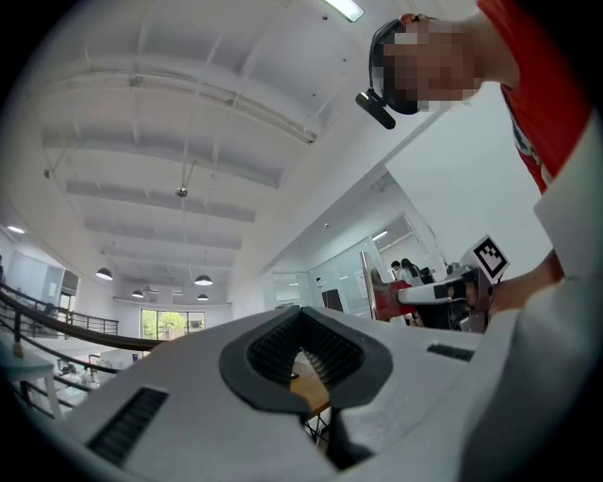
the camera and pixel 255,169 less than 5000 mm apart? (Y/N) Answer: Y.
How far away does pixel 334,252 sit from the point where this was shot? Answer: ~157 in.
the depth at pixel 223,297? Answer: ~262 in.
